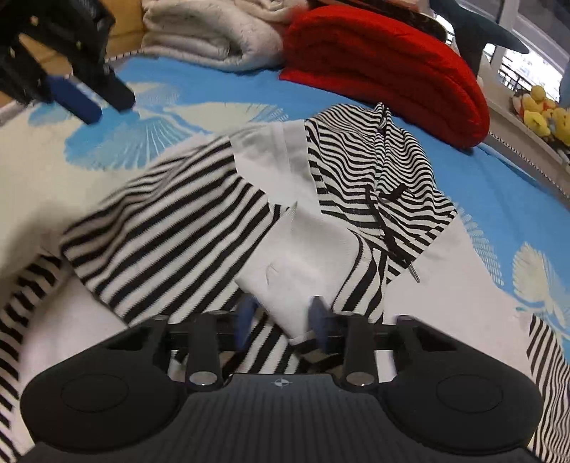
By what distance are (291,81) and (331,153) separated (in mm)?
407

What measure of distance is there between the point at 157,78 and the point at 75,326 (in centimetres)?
61.5

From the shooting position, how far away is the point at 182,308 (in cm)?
17.5

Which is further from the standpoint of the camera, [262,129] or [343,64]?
[343,64]

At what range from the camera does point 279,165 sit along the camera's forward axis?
304 millimetres

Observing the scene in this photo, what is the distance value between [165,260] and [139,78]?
595 millimetres

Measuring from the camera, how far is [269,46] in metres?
0.563

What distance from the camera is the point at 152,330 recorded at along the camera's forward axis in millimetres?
77

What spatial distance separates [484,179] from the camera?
1.515 feet

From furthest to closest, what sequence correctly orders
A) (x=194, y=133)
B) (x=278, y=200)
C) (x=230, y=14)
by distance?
(x=230, y=14) → (x=194, y=133) → (x=278, y=200)

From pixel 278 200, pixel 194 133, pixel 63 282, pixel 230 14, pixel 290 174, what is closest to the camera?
pixel 63 282

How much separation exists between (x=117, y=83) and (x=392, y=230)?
0.275 metres

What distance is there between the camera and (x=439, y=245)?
0.264 m

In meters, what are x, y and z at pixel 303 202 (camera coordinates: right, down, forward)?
(0.021, -0.039, 0.275)

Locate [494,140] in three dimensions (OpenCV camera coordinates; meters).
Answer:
(0.832, -0.390, 0.749)

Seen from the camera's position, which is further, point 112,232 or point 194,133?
point 194,133

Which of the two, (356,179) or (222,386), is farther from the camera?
(356,179)

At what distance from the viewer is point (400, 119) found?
1.876 feet

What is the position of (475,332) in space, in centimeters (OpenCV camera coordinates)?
(18.2, 8.8, 19.3)

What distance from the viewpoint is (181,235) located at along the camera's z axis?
0.207 metres

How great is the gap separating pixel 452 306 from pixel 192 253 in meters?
0.240

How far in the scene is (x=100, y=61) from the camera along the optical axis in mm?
90

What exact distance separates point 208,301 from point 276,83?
0.577 m
